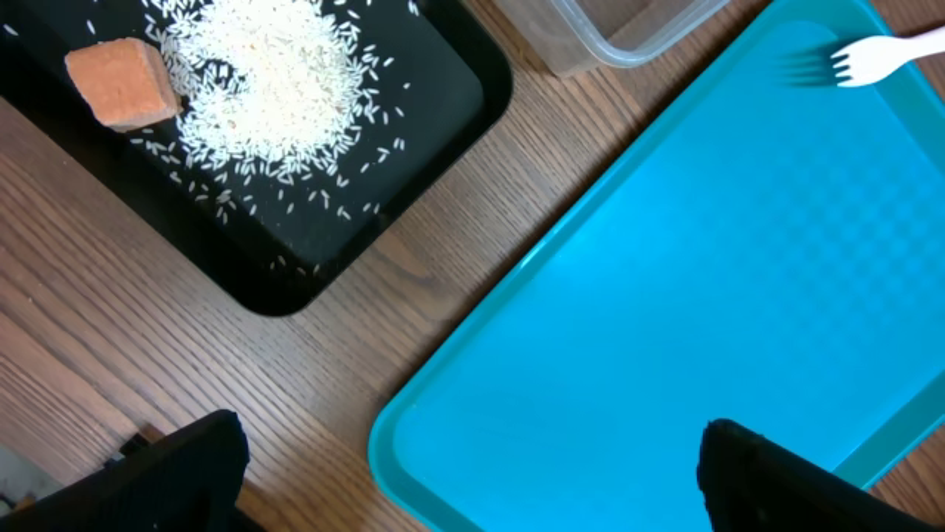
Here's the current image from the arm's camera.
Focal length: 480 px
the black tray at column 369, row 133 depth from viewpoint: 273 mm
sideways and up-down end effector shift to the orange cube at column 126, row 84: Left by 171 mm and up by 50 mm
the black tray at column 369, row 133 vertical alignment error from the gripper axis, hand camera: Up by 21 mm
the black tray at column 369, row 133 left-right relation to gripper: Left
fingers to the orange cube at column 126, row 84 forward along the gripper's pointing direction: 179 mm
